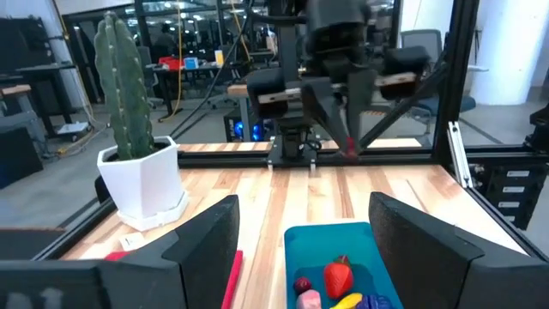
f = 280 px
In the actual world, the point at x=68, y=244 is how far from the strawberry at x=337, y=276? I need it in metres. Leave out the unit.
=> 0.457
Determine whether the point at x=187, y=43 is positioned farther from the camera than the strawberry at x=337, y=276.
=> yes
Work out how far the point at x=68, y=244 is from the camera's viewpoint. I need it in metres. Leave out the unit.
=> 0.477
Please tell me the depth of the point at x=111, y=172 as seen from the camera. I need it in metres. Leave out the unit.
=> 0.463
